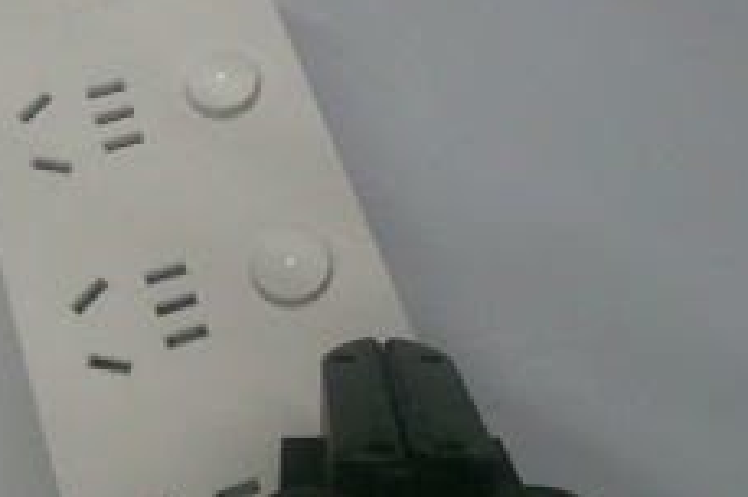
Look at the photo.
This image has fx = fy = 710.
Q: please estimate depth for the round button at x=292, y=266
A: 12.8 centimetres from the camera.
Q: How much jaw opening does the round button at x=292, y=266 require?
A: Roughly 1.5 centimetres.
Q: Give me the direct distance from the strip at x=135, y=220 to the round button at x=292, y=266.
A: 3.0 centimetres or so.
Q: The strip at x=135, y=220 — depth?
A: The camera is 13.1 centimetres from the strip at x=135, y=220.
